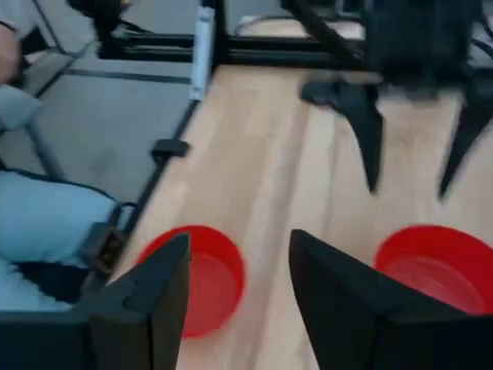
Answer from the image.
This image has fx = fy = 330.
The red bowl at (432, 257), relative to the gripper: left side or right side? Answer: right
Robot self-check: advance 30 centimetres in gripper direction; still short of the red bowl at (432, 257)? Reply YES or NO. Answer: NO
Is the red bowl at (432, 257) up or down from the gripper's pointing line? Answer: down
